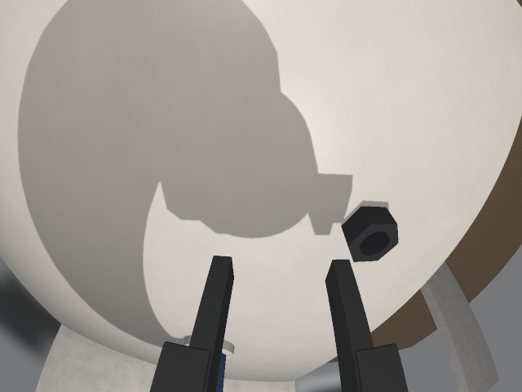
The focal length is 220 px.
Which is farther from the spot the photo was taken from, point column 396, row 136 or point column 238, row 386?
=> Point column 238, row 386 lies farther out.
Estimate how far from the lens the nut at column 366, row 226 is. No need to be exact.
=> Close to 13 cm.
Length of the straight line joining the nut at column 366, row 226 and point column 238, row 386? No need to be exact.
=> They're about 79 cm apart.
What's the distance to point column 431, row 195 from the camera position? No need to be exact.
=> Its depth is about 14 cm.
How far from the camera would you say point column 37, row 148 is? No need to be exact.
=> I'd say 12 cm.
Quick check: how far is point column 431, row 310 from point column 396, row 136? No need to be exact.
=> Around 190 cm, point to point.
